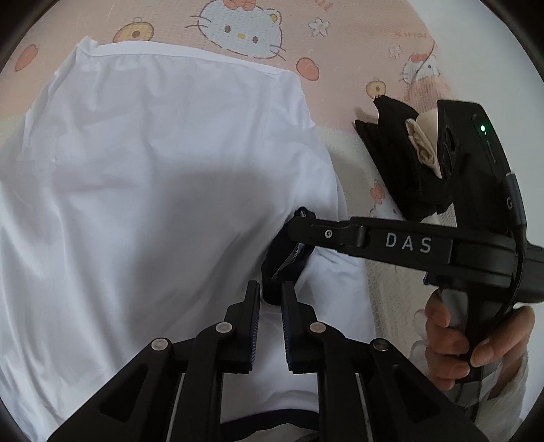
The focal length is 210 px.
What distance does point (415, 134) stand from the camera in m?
0.272

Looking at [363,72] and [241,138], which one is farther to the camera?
[363,72]

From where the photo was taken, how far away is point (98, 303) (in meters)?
0.085

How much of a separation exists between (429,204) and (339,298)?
0.282 m

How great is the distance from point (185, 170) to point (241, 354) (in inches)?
5.16

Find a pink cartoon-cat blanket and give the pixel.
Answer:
[340, 51]

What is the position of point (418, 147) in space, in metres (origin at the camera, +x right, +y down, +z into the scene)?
(0.258, -0.147, 0.273)

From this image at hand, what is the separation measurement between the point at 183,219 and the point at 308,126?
0.653ft

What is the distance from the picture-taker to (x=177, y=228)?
12.7 centimetres

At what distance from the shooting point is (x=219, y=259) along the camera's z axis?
0.432 ft

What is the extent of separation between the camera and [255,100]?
0.723 feet

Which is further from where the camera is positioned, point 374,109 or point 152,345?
point 374,109

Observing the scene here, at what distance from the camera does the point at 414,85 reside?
0.371 m

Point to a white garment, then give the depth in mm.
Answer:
(153, 170), 131 mm

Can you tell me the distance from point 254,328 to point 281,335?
0.055m

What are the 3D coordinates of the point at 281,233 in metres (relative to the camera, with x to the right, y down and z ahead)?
(0.009, 0.001, 0.149)

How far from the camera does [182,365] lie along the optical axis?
0.064 m

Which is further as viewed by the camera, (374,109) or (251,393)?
(374,109)

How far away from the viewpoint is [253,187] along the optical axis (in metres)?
0.166
